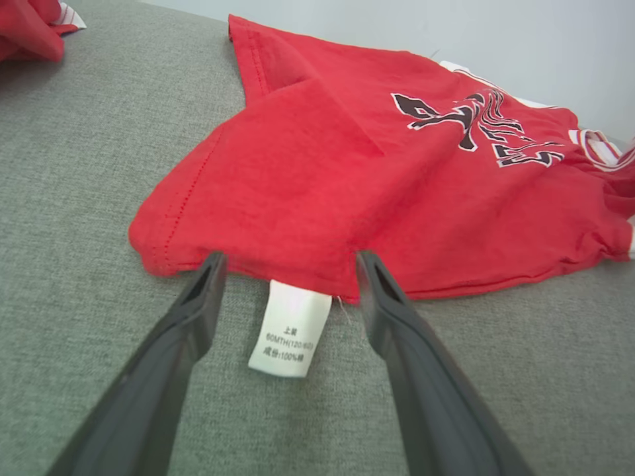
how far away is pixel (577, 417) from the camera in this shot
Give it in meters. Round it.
Close to 0.15 m.
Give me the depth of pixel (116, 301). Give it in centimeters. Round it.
Estimated at 11 cm.
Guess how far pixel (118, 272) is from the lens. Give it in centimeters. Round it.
12 cm.
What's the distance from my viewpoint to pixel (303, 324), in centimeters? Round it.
12 cm or so.
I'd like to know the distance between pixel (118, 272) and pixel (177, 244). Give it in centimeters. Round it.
They're about 3 cm apart.
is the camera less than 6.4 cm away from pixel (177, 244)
no
